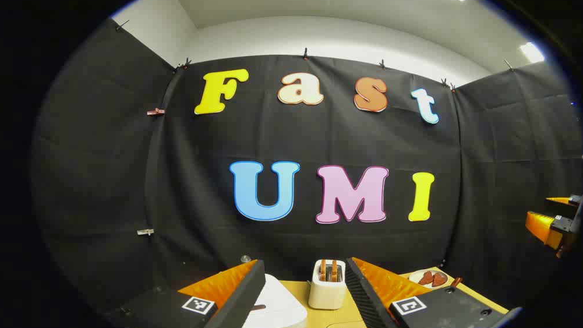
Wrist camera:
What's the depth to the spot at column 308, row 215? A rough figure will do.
Approx. 807 mm.
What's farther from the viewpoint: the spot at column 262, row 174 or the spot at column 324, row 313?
The spot at column 262, row 174.
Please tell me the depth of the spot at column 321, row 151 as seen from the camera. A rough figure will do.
Approx. 849 mm.
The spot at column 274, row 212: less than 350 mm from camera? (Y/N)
N.
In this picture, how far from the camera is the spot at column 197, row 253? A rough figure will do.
Approx. 795 mm.
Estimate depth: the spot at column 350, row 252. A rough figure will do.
Approx. 762 mm.
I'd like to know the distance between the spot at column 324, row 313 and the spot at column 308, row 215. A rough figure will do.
Approx. 492 mm.
